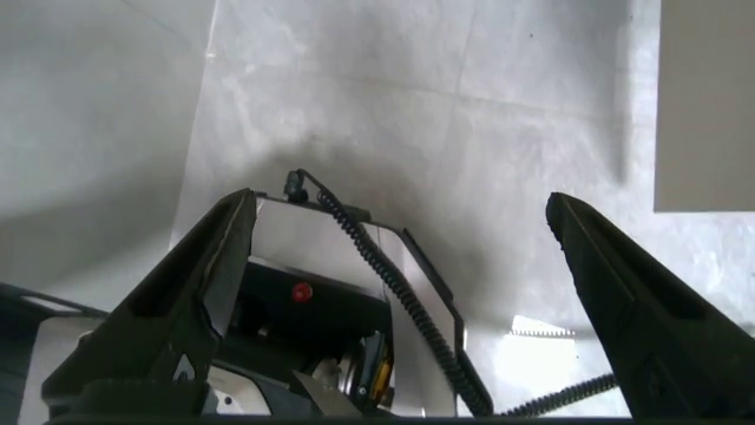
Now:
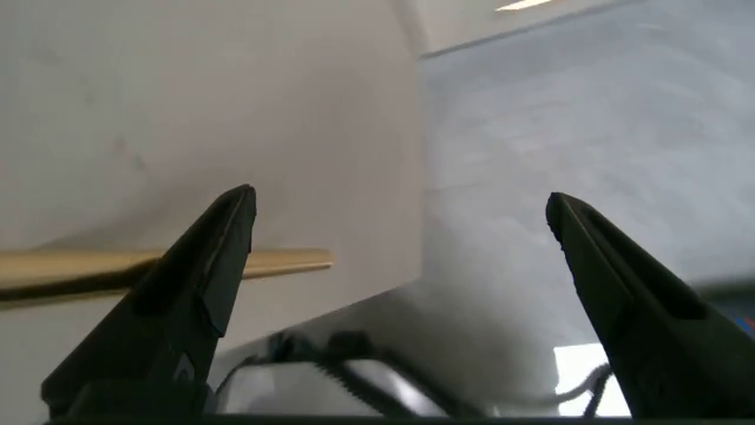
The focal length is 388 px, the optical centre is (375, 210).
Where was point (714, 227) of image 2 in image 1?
out of view
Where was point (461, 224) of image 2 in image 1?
[605, 158]
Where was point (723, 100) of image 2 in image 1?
out of view
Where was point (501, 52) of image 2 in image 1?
out of view
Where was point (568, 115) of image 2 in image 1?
out of view
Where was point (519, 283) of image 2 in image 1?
[643, 236]
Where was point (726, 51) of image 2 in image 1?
out of view
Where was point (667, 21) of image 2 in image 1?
out of view
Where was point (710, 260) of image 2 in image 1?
out of view
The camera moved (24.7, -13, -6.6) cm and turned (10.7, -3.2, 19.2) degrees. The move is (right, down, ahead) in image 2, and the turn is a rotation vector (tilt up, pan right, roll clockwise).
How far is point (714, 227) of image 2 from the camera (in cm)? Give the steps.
In image 1: out of view, so can't triangulate
Depth by eye ~ 61.3 cm
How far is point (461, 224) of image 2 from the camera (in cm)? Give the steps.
In image 1: (605, 158)
Lens distortion: small
Corrected for the turn = (605, 158) rotated by (-10.7, 3.2, -19.2) degrees = (610, 152)
Shift in x = 610 - 461 = 149 px
Pixels from centre = 610 - 375 = 235 px
Depth = (focal length * move right - pixels from centre * move ahead) / shift = (388 * 24.7 - 235 * (-6.6)) / 149 = (9583.6 - (-1551)) / 149 = 11134.6 / 149 = 74.7 cm
